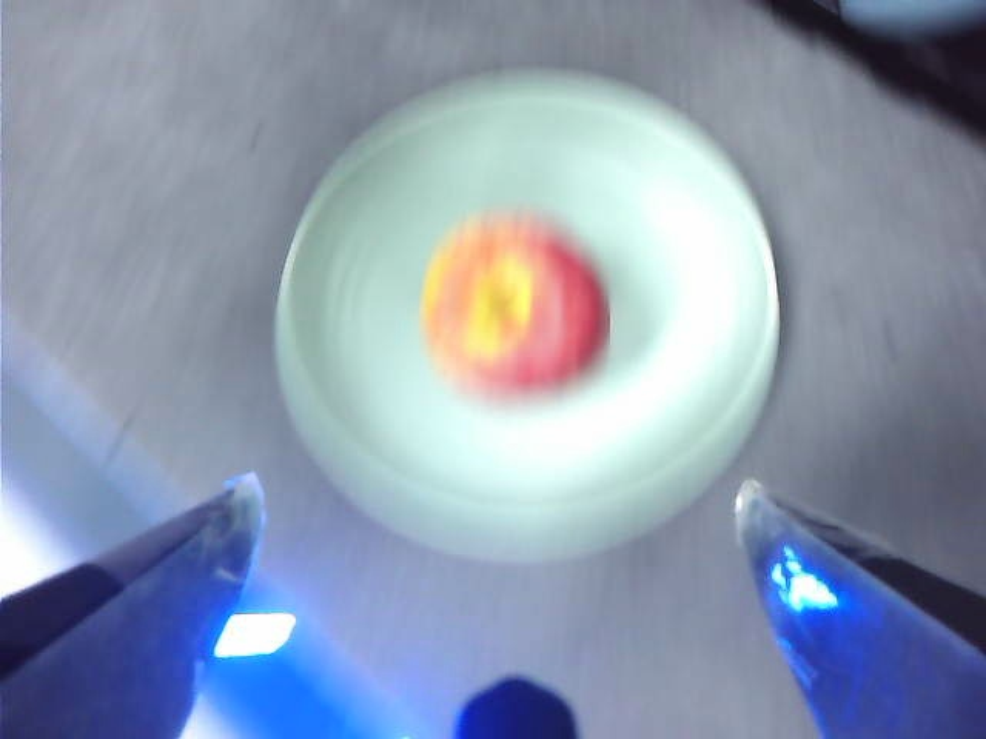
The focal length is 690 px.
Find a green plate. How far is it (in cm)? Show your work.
Location: (566, 473)
Opposite edges: (278, 317), (777, 317)
Span in the image = 777 - 278 = 499 px
Real span: about 21.7 cm
Distance = focal length * real span / span in the image = 690 * 21.7 / 499 = 30.0 cm
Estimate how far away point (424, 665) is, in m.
0.080
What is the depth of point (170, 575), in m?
0.076
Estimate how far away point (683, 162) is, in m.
0.306
